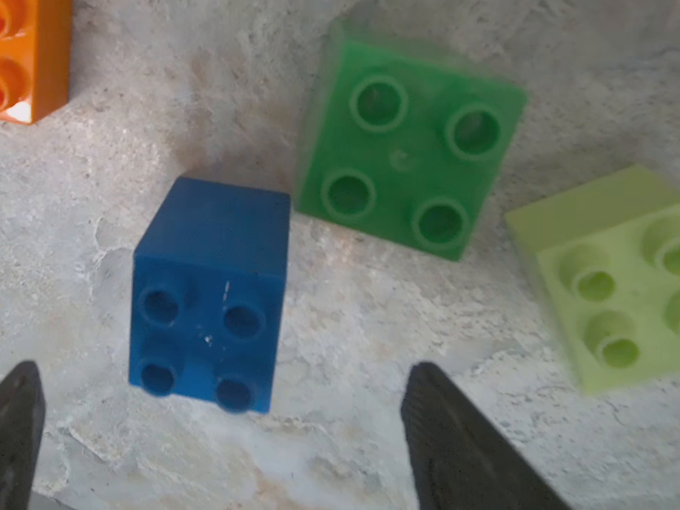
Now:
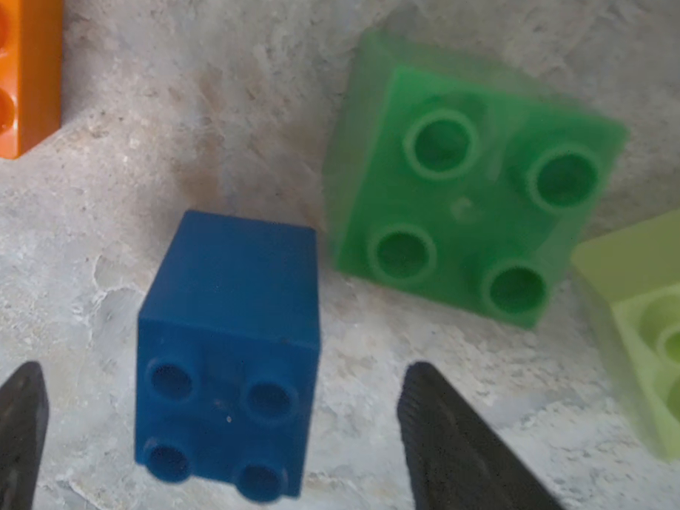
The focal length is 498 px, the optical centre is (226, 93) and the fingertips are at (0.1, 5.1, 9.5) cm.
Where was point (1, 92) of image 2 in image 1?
[19, 66]
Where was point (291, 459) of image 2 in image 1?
[260, 374]
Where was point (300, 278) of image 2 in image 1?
[273, 229]
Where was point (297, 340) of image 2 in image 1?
[267, 273]
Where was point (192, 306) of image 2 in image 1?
[179, 245]
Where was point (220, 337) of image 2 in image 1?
[203, 270]
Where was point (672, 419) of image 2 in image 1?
[587, 352]
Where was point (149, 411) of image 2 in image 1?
[142, 333]
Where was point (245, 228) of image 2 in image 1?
[228, 189]
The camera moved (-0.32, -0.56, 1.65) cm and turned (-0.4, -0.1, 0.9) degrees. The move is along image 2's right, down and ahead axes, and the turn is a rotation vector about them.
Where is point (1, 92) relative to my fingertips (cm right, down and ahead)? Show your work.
Same point in image 1: (19, 66)
Lens distortion: small, but non-square pixels can throw off triangulation
Estimated depth ≈ 9.9 cm
Right of the camera = (x - centre x) * depth / focal length = (1 - 226) * 9.9 / 498 = -4.5 cm
Down from the camera = (y - centre y) * depth / focal length = (92 - 93) * 9.9 / 498 = 0.0 cm
From the fingertips = (right, down, depth) - fingertips = (-4.5, 0.0, 9.9) - (0.1, 5.1, 9.5) = (-4.6, -5.1, 0.4) cm
Between the fingers? no
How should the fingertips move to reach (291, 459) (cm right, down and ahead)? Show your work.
Same point in image 1: (260, 374)
Lens distortion: small
With the camera's turn undone = (260, 374) rotated by (0.4, 0.1, -0.9) degrees = (265, 369)
Disparity in y = 369 - 459 = -90 px
Pixels from centre = 369 - 93 = 276 px
Depth = (focal length * move down - pixels from centre * move ahead) / disparity = (498 * (-0.56) - 276 * 1.65) / (-90) = (-278.88 - 455.4) / (-90) = -734.28 / (-90) = 8.2 cm
Right of the camera ≈ 1.1 cm
Down from the camera ≈ 5.6 cm
From the fingertips = (right, down, depth) - fingertips = (1.1, 5.6, 8.2) - (0.1, 5.1, 9.5) = (1.0, 0.5, -1.3) cm
Between the fingers? yes
